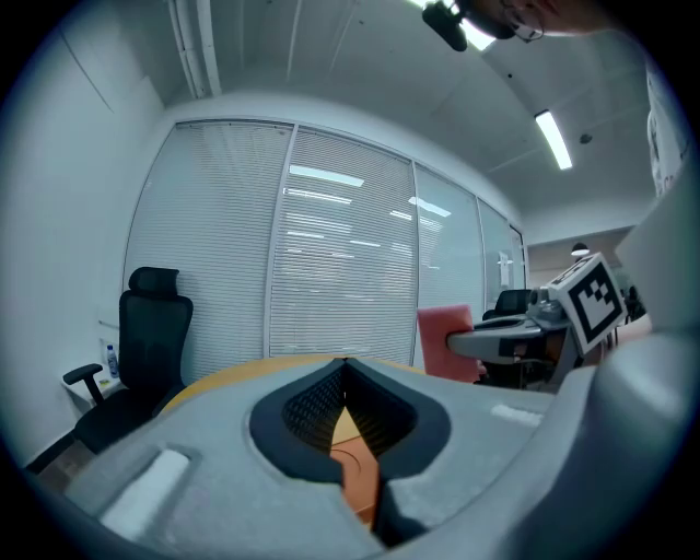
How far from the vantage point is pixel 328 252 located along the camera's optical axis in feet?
3.598

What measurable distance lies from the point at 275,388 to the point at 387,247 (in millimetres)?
1266

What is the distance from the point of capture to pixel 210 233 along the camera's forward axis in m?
0.864

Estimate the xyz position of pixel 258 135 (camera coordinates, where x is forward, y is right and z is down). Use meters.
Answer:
(0.978, -0.722, -1.144)

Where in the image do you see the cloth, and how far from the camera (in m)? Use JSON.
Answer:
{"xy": [446, 330], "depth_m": 0.179}

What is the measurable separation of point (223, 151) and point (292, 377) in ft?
5.204

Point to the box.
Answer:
(358, 470)

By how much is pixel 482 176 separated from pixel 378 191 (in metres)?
2.302

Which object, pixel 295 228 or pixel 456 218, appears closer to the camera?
pixel 295 228

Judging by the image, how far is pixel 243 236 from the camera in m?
0.939

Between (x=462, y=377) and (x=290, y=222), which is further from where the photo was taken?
(x=290, y=222)

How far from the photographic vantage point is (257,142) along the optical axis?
976 mm

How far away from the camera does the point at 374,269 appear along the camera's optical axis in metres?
1.200

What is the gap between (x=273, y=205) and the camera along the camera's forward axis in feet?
3.322

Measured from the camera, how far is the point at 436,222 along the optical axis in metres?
1.474

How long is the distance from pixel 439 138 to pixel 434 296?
2166 millimetres

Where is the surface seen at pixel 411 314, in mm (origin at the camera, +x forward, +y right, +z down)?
(1290, 516, 304)

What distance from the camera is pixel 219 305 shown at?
86.6 cm
